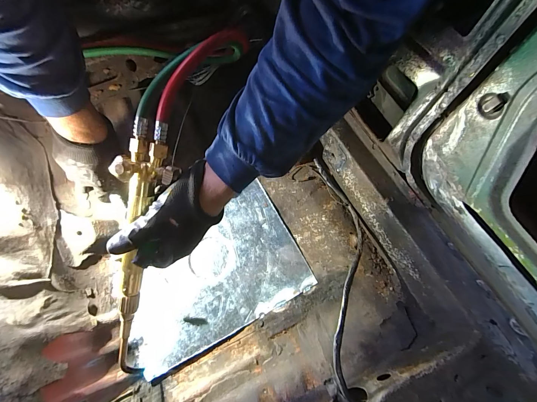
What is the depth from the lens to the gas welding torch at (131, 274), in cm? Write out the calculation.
Edge pixels: (165, 122), (119, 368)
Real size parallel to the image plane ≈ 30.7 cm
Size in pixels = √((165 - 119)² + (368 - 122)²) = 250 px
Focal length ≈ 270 px
Distance from the camera = focal length × real size / size in pixels = 270 × 30.7 / 250 = 33.2 cm
